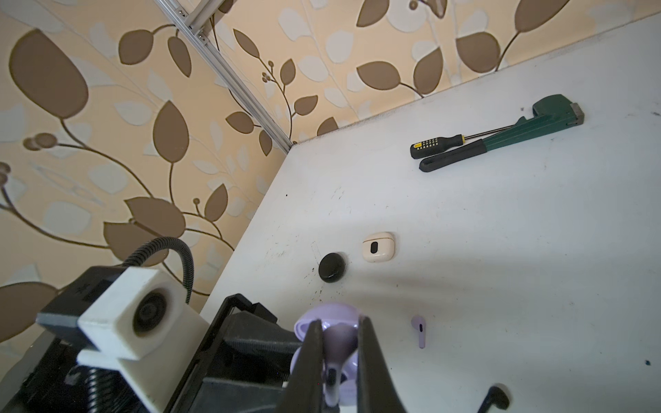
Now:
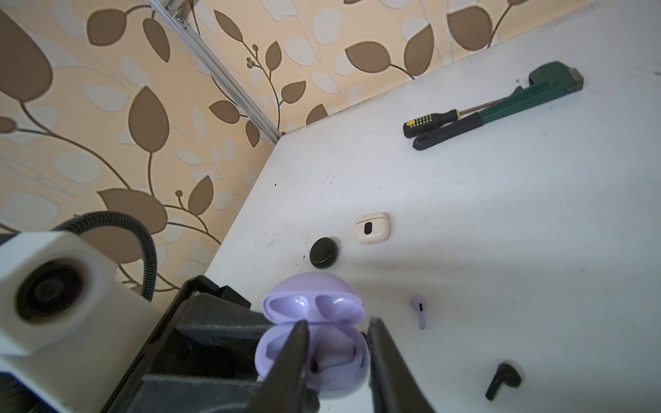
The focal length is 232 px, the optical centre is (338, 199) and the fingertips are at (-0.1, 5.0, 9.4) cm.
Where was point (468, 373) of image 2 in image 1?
[460, 393]
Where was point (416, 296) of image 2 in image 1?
[417, 317]
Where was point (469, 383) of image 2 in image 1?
[462, 403]
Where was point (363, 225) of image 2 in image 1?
[369, 244]
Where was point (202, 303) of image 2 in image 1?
[243, 320]
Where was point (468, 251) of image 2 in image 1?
[467, 276]
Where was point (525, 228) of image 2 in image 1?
[520, 258]
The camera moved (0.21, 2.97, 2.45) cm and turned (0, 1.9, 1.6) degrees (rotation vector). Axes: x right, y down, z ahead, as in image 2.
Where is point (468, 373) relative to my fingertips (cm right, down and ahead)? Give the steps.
In image 1: (460, 393)
Lens distortion: small, but non-square pixels can throw off triangulation
Depth by eye ≈ 21.4 cm
Right of the camera ≈ 11.9 cm
Down from the camera ≈ 15.0 cm
From the fingertips = (right, down, depth) − fingertips = (11.9, 15.0, 21.4) − (-0.1, 5.0, 9.4) = (12.0, 10.0, 12.0) cm
Is that point where the fingertips would close? no
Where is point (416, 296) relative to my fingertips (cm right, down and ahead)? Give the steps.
In image 1: (417, 317)
Lens distortion: small, but non-square pixels can throw off triangulation
Depth by eye ≈ 27.5 cm
Right of the camera ≈ 9.2 cm
Down from the camera ≈ 10.8 cm
From the fingertips = (right, down, depth) − fingertips = (9.2, 10.8, 27.5) − (-0.1, 5.0, 9.4) = (9.3, 5.8, 18.1) cm
Is that point where the fingertips would close? no
